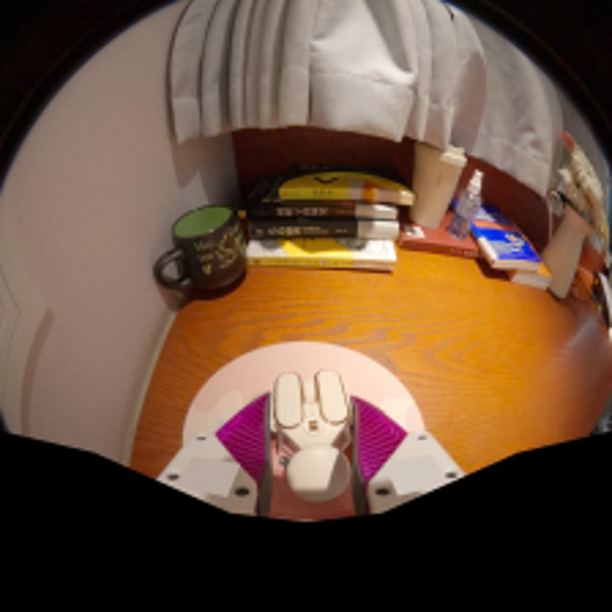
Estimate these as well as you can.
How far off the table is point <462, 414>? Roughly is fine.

Approx. 0.00 m

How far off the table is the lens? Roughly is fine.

Approx. 0.22 m

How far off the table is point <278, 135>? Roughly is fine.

Approx. 0.15 m

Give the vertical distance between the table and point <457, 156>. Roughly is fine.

Approx. 0.17 m

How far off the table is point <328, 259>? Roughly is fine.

Approx. 0.02 m

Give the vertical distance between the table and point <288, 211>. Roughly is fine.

Approx. 0.06 m

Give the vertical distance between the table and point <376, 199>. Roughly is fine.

Approx. 0.08 m

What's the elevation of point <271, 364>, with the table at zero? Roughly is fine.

Approx. 0.00 m

